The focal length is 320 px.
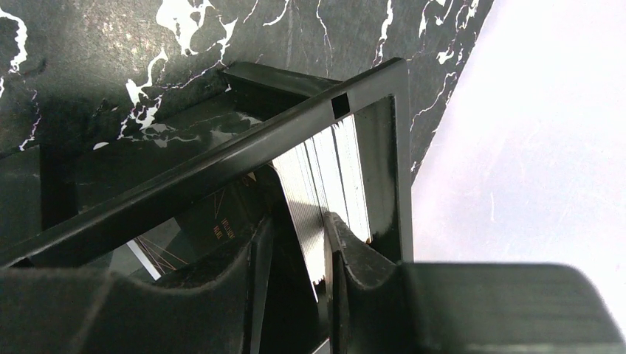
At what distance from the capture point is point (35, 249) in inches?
2.80

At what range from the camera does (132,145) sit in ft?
0.432

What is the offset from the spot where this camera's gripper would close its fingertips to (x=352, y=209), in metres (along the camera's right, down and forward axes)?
(0.027, -0.003, 0.008)

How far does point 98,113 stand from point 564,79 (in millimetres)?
334

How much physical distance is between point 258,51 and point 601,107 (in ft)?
0.875

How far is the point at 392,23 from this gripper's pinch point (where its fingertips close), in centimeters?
14.9

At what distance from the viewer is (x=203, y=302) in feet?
0.185

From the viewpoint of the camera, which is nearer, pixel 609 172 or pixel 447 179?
pixel 609 172

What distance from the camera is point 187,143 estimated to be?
0.421ft

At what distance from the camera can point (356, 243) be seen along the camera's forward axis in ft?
0.330

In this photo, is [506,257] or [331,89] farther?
[506,257]

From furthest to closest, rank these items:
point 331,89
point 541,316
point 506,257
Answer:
point 506,257 → point 331,89 → point 541,316

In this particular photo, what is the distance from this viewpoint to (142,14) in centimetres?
12.5

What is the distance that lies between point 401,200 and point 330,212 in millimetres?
40

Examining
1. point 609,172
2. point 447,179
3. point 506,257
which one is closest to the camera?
point 609,172

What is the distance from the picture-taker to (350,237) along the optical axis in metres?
0.106

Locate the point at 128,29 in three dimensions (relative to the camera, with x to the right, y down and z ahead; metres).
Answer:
(-0.072, -0.059, 0.124)

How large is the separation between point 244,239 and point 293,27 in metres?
0.118

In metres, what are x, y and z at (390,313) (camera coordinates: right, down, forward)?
(0.010, 0.018, 0.043)

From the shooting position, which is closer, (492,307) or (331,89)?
(492,307)

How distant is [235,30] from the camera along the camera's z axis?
0.150m

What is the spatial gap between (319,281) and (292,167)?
68 mm

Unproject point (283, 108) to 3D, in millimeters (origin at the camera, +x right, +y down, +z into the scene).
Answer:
(-12, -30, 133)

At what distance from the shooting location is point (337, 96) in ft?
0.350

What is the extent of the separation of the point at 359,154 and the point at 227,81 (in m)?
0.073

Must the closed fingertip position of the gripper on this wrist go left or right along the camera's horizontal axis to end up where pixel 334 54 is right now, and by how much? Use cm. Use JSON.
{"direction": "right", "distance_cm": 2.1}

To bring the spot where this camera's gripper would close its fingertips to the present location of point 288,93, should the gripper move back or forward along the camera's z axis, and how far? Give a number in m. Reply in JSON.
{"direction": "back", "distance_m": 0.023}
